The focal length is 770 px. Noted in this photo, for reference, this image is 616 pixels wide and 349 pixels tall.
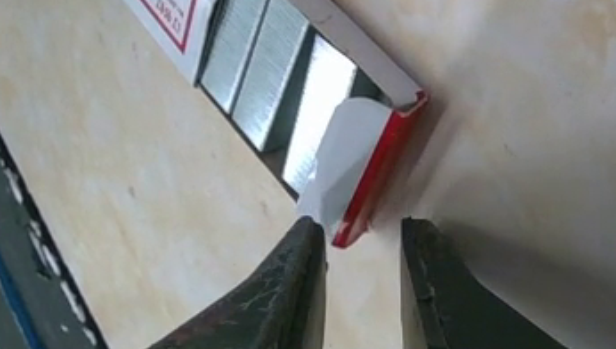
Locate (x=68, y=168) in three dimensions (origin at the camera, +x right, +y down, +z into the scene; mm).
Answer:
(-87, -3, 295)

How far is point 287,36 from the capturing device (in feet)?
0.49

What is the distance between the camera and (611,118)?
0.364 ft

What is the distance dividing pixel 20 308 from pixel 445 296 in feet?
1.06

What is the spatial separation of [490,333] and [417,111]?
0.195ft

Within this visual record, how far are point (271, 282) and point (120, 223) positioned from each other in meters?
0.17

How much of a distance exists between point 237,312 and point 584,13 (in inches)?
2.56

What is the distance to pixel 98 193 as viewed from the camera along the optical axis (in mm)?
277

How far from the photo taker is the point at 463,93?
0.435 ft

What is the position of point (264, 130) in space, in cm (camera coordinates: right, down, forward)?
(-0.9, -0.9, 16.6)

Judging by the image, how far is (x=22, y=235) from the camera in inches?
14.11

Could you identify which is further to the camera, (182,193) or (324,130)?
(182,193)

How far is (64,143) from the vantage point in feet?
0.95

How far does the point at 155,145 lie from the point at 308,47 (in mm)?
97

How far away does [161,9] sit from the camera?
0.18m

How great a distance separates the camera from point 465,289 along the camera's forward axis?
0.336 feet

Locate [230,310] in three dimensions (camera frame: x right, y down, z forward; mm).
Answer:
(-9, 17, 98)

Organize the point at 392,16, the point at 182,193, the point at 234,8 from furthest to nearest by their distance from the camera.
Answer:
the point at 182,193, the point at 234,8, the point at 392,16

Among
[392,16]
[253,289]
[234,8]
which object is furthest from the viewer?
[234,8]

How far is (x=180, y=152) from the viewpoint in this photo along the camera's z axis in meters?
0.22

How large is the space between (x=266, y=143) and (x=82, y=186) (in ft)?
0.46

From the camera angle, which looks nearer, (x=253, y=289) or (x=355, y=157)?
(x=253, y=289)
